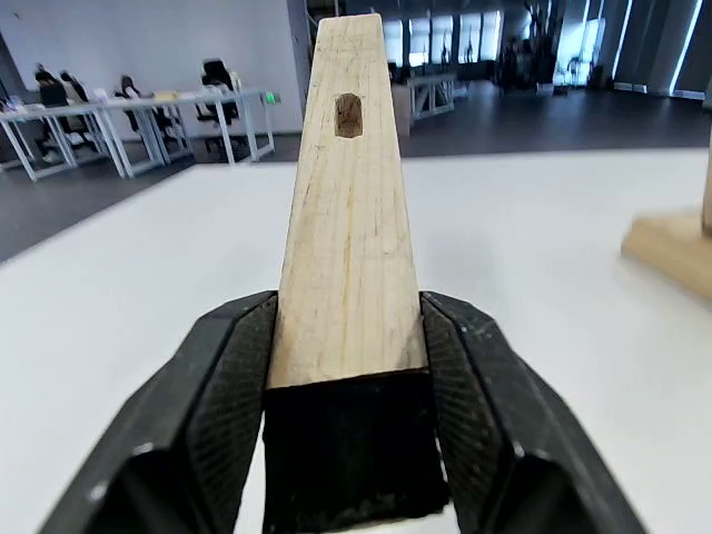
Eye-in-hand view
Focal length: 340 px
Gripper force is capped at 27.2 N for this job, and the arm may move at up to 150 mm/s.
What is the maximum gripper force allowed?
The gripper force is capped at 27.2 N.
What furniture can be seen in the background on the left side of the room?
Desks and office chairs
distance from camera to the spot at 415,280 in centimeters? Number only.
9.7
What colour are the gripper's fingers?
Black
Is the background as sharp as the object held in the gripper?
No, the background is blurrier than the held object.
